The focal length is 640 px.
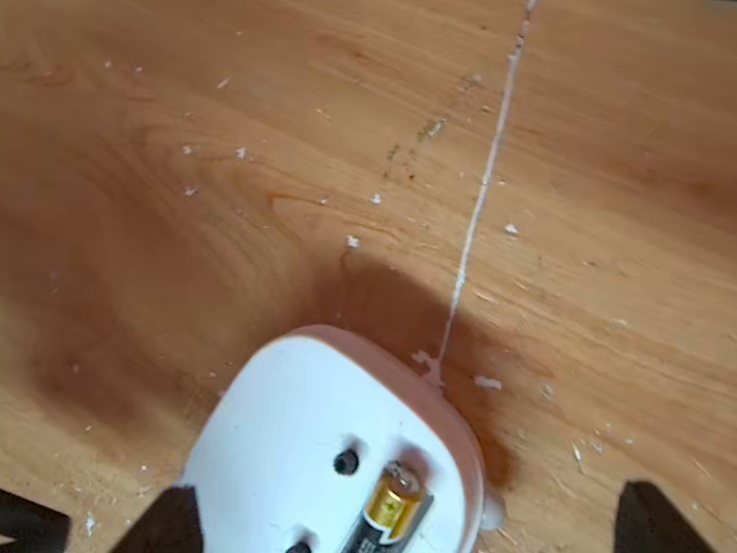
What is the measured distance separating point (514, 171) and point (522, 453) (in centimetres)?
9.5

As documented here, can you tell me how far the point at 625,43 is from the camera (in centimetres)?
23.1

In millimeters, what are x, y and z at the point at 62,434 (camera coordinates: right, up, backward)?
(-128, -59, -294)

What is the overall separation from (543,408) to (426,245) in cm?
7.0

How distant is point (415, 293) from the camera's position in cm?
25.1

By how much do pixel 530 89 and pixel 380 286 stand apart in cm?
9.4

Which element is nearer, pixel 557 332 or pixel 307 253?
pixel 557 332

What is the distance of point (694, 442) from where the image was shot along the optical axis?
0.217 meters

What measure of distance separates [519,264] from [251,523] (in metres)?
0.122

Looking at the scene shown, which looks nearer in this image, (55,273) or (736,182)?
(736,182)

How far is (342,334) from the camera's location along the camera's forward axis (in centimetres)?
23.2

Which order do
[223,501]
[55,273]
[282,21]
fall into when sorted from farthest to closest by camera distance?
[55,273]
[282,21]
[223,501]

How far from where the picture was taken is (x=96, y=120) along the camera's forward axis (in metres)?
0.305

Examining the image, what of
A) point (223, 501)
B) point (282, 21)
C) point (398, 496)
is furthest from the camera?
point (282, 21)

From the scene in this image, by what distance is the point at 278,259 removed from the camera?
0.270 meters

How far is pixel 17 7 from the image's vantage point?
0.328m

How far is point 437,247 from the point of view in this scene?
0.817ft

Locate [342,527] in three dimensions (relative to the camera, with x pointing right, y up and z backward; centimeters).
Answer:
(-0.7, -7.0, -21.3)

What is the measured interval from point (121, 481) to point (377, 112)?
175 mm

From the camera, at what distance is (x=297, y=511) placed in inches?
8.57

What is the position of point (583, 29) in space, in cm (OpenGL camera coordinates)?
(8.6, 9.2, -23.7)

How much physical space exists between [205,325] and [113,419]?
0.175ft

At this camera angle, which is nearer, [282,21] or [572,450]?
[572,450]
